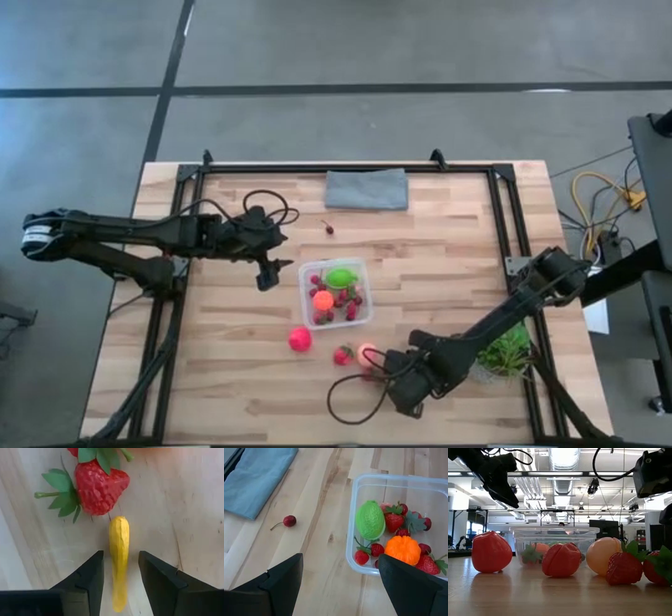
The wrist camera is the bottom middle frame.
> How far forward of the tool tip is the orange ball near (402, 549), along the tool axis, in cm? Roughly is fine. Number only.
11
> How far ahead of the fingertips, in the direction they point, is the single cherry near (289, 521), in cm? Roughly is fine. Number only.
18
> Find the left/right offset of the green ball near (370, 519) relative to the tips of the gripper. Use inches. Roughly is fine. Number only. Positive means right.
2
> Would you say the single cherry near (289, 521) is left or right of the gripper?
left
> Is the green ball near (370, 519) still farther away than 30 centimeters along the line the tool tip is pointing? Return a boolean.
False
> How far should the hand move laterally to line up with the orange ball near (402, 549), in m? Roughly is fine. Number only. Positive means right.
0.10
